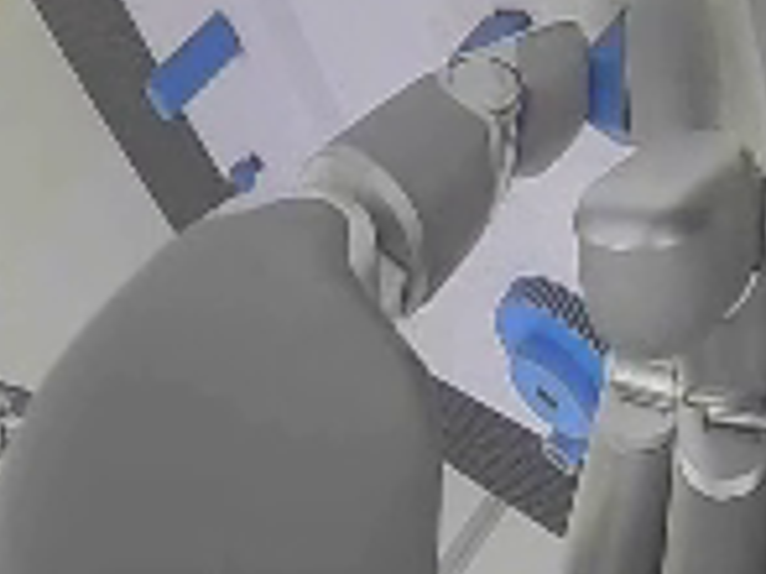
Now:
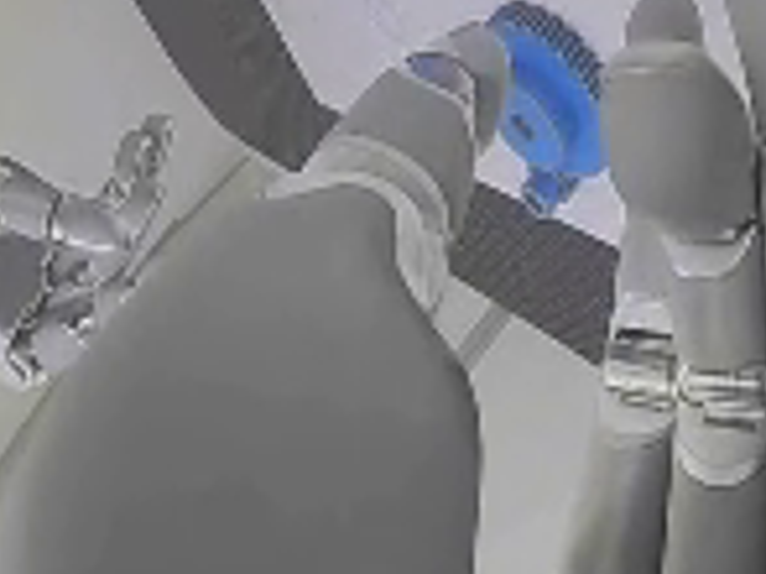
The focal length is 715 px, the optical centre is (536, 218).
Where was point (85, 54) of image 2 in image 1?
[99, 231]
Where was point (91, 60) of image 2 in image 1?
[104, 236]
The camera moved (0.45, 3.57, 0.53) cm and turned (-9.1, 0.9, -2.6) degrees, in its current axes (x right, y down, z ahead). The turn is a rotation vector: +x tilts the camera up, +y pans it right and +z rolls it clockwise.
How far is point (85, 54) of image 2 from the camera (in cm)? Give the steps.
Same point in image 1: (99, 231)
Lens distortion: too large to triangulate
Estimated depth ~ 107.0 cm
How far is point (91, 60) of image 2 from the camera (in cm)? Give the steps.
Same point in image 1: (104, 236)
Lens distortion: too large to triangulate
Estimated depth ~ 108.1 cm
